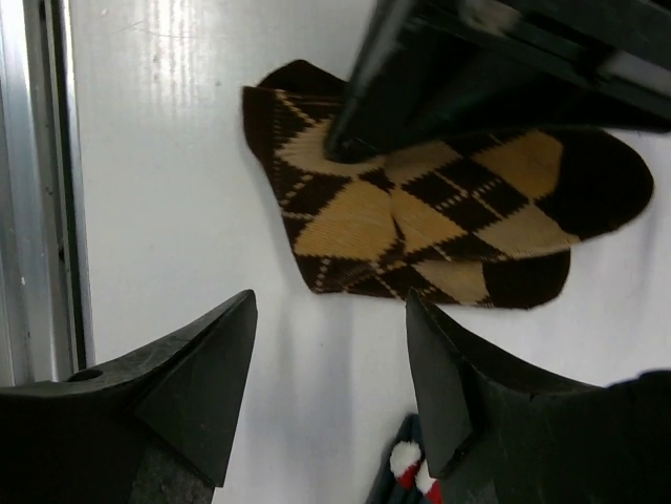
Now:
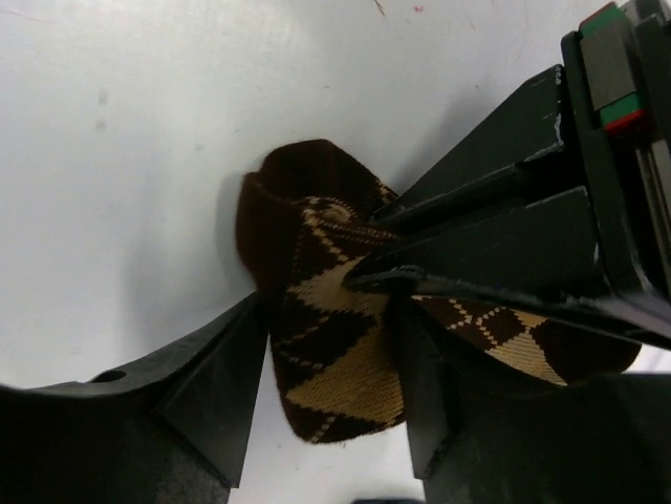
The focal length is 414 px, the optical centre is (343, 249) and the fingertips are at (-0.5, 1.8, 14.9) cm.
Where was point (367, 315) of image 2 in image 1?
[345, 177]
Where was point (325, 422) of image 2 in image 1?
[322, 265]
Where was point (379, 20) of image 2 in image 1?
out of view
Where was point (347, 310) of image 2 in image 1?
[328, 173]
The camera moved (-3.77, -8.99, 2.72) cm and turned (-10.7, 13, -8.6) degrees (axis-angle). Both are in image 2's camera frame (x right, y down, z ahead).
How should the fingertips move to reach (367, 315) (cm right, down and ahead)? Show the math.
Match in image 1: (345, 177)
Lens distortion: small
Without the rotation = (345, 177) rotated by (10.7, -13, 8.6) degrees = (265, 85)
Shift in y = 85 - 315 = -230 px
Pixels from centre = 85 - 249 = -164 px
Depth = (focal length * move down - pixels from centre * move ahead) / shift = (414 * (-8.99) - (-164) * 2.72) / (-230) = (-3721.86 - (-446.08)) / (-230) = -3275.78 / (-230) = 14.2 cm
Right of the camera = (x - centre x) * depth / focal length = (367 - 343) * 14.2 / 414 = 0.8 cm
Down from the camera = (y - centre y) * depth / focal length = (315 - 249) * 14.2 / 414 = 2.3 cm
Offset = (right, down, depth) - fingertips = (0.8, 2.3, 14.2) - (-0.5, 1.8, 14.9) = (1.3, 0.5, -0.7) cm
Would the fingertips close on that exact spot? yes
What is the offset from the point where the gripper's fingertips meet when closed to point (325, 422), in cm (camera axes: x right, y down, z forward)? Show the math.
Match in image 1: (322, 265)
Lens distortion: small
Without the rotation = (322, 265) rotated by (10.7, -13, 8.6) degrees = (228, 175)
Shift in y = 175 - 422 = -247 px
Pixels from centre = 175 - 249 = -74 px
Depth = (focal length * move down - pixels from centre * move ahead) / shift = (414 * (-8.99) - (-74) * 2.72) / (-247) = (-3721.86 - (-201.28)) / (-247) = -3520.58 / (-247) = 14.3 cm
Right of the camera = (x - centre x) * depth / focal length = (325 - 343) * 14.3 / 414 = -0.6 cm
Down from the camera = (y - centre y) * depth / focal length = (422 - 249) * 14.3 / 414 = 6.0 cm
Offset = (right, down, depth) - fingertips = (-0.6, 6.0, 14.3) - (-0.5, 1.8, 14.9) = (-0.1, 4.2, -0.6) cm
Would the fingertips close on that exact spot? no
